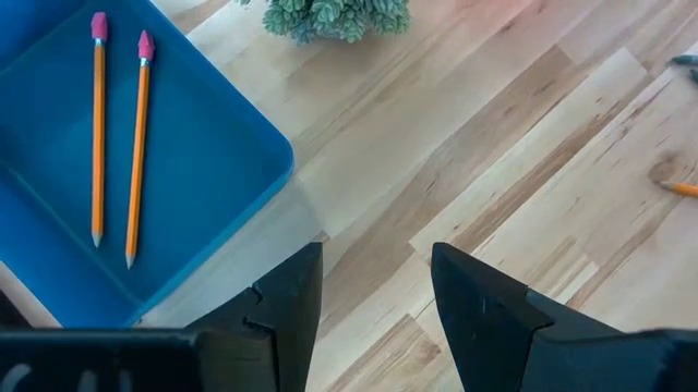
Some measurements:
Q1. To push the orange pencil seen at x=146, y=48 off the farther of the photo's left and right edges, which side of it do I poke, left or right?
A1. left

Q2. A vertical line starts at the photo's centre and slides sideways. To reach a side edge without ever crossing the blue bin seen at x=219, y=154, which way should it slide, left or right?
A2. right

